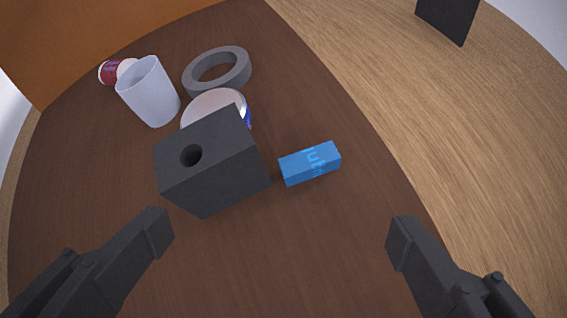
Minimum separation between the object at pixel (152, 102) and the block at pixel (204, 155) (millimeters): 110
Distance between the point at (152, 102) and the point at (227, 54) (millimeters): 146
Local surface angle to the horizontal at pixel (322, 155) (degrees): 0
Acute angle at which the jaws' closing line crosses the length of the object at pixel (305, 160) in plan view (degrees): 21
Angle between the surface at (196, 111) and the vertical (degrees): 90
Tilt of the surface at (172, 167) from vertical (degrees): 90
